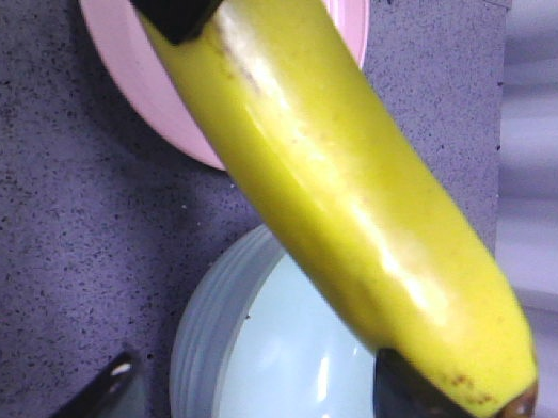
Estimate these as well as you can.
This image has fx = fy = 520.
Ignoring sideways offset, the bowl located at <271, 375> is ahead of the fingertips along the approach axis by 7.8 inches.
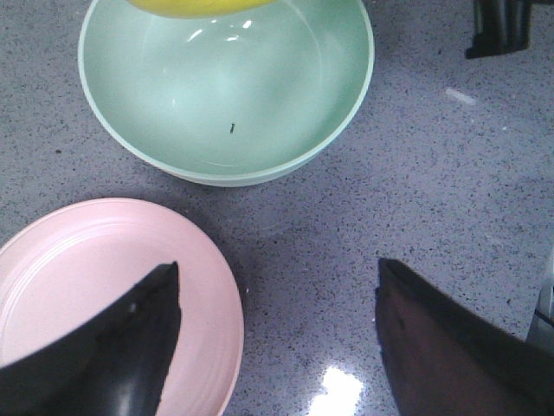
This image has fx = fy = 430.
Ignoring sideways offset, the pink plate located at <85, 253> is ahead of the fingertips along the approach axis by 7.6 inches.
